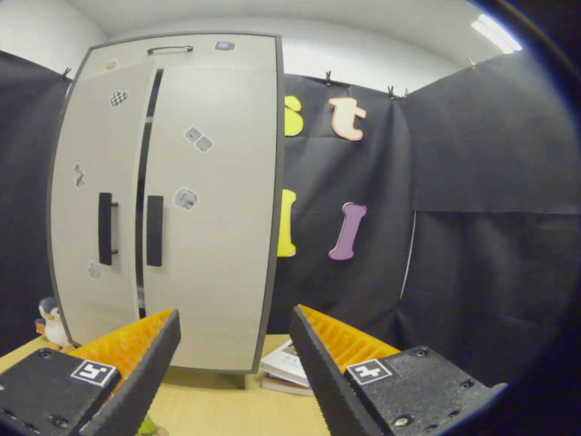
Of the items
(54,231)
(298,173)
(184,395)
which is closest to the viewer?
(54,231)

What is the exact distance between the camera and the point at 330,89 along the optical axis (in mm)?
1059

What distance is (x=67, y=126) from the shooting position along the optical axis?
1.075 ft

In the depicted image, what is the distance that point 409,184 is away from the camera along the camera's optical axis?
1.111m

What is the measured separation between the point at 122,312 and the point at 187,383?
36.5 centimetres

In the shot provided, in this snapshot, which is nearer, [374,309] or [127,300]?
[127,300]

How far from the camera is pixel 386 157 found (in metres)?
1.110

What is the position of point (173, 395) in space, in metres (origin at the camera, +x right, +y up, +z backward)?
(-0.283, -0.582, -0.439)

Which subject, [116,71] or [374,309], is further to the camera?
[374,309]

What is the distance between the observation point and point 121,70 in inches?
13.87

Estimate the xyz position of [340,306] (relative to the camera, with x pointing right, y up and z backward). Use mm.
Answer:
(279, -501, -1140)

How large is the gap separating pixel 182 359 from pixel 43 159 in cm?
120.7

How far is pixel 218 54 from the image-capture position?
41.5cm

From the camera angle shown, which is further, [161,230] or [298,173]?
[298,173]

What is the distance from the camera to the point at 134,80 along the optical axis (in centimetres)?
36.5

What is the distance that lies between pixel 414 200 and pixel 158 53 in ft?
4.057

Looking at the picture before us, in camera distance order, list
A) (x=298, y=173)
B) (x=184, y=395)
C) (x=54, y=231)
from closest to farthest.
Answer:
(x=54, y=231) < (x=184, y=395) < (x=298, y=173)

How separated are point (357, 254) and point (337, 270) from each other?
0.129 meters

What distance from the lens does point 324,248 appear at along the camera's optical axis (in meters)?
1.102

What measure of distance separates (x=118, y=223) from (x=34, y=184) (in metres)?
0.910

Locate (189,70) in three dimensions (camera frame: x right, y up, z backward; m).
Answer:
(-0.195, 0.372, -0.398)

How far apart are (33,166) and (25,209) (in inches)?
9.80

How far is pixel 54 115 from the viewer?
653mm
